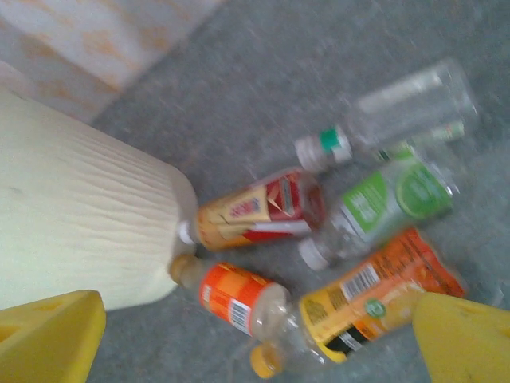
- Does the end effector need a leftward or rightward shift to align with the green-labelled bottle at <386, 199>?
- right
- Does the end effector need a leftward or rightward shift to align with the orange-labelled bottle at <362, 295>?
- right
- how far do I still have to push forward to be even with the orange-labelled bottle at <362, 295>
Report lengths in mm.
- 122 mm
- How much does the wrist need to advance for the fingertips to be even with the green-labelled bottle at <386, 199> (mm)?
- 165 mm
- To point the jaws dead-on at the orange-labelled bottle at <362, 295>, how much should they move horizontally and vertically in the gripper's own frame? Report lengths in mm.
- right: 85 mm, down: 117 mm
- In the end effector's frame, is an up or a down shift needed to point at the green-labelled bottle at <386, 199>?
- down
